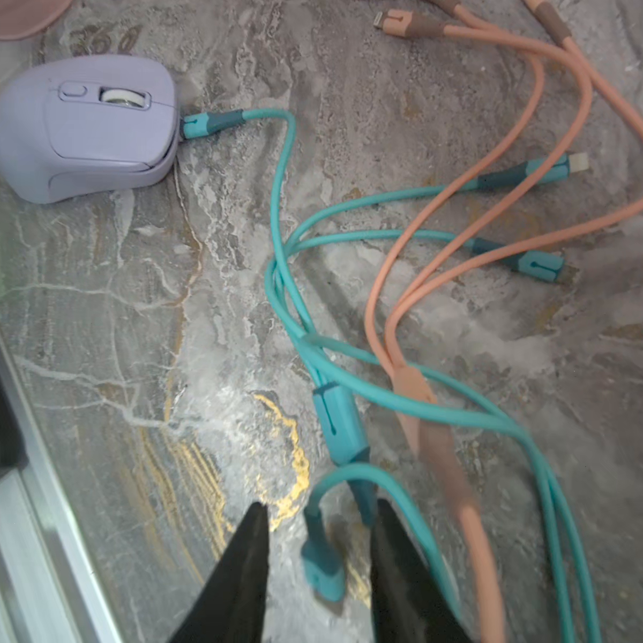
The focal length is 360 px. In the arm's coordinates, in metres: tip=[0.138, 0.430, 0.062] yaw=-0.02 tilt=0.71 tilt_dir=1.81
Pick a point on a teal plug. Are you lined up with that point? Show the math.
Teal plug: pixel (212, 122)
Spot straight below the gripper: (347, 488)
Error right in the picture ≈ -0.065 m
Error up in the picture ≈ 0.154 m
Picture right, in the arm's axes = (cos(yaw), sin(yaw)) = (cos(-0.02), sin(-0.02)) = (1.000, -0.020)
Picture up, in the arm's axes = (-sin(yaw), cos(yaw)) = (0.020, 1.000)
Move = error right × picture right + error up × picture up = -0.065 × (1.000, -0.020) + 0.154 × (0.020, 1.000) = (-0.062, 0.155) m
Goal = tip + move = (0.138, 0.430) + (-0.062, 0.155) = (0.076, 0.585) m
Length of the move = √((-0.062)² + 0.155²) = 0.167 m
Lined up (within 0.02 m)? 0.167 ≥ 0.02, so no
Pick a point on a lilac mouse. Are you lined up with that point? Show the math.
Lilac mouse: pixel (83, 128)
Spot straight below the gripper: (347, 488)
Error right in the picture ≈ -0.121 m
Error up in the picture ≈ 0.146 m
Picture right, in the arm's axes = (cos(yaw), sin(yaw)) = (cos(-0.02), sin(-0.02)) = (1.000, -0.020)
Picture up, in the arm's axes = (-sin(yaw), cos(yaw)) = (0.020, 1.000)
Move = error right × picture right + error up × picture up = -0.121 × (1.000, -0.020) + 0.146 × (0.020, 1.000) = (-0.118, 0.148) m
Goal = tip + move = (0.138, 0.430) + (-0.118, 0.148) = (0.020, 0.578) m
Length of the move = √((-0.118)² + 0.148²) = 0.189 m
Lined up (within 0.02 m)? 0.189 ≥ 0.02, so no
